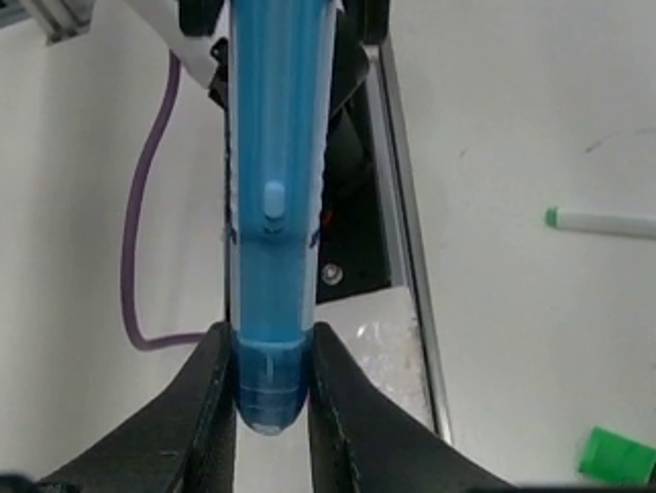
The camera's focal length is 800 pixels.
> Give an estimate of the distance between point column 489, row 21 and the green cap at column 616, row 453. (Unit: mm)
336 millimetres
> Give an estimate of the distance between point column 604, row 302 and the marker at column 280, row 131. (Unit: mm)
394 millimetres
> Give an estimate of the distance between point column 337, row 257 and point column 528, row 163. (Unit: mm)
138 millimetres
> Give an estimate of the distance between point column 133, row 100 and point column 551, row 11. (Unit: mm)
344 millimetres
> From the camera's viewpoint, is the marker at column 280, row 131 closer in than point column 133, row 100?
yep
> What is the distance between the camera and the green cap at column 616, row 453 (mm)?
That's 402 millimetres.
